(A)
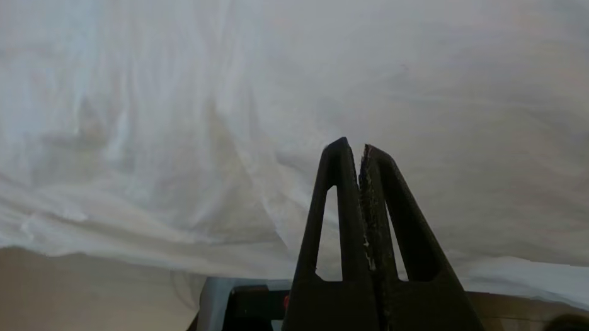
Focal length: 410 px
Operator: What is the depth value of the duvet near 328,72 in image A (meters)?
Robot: 0.240 metres
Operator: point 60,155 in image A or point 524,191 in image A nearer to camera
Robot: point 524,191 in image A
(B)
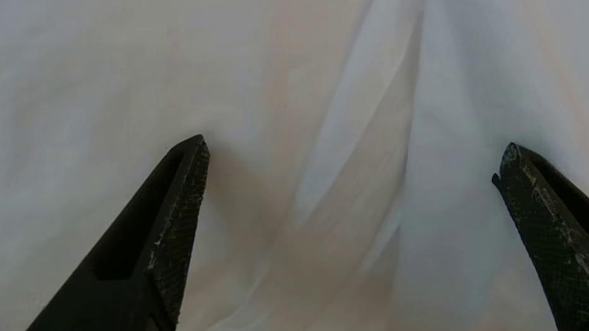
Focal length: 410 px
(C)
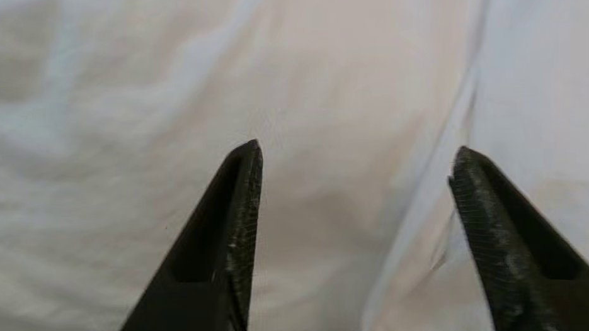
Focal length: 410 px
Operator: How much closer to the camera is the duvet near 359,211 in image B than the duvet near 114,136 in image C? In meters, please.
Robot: 0.066 metres
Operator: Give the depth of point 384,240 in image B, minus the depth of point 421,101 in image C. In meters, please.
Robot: -0.075 metres
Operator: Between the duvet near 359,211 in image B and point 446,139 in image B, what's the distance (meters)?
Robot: 0.035 metres
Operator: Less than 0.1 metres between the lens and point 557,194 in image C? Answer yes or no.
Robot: no
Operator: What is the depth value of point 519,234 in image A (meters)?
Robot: 0.214 metres
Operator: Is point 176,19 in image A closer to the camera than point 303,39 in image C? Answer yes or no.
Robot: no
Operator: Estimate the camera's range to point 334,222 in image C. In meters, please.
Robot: 0.206 metres
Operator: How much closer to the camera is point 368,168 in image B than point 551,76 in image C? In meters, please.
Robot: 0.079 metres
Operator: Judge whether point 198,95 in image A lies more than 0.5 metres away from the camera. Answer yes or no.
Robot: no
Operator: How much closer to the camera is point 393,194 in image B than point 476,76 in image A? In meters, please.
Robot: 0.061 metres
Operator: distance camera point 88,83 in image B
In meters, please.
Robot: 0.109 metres
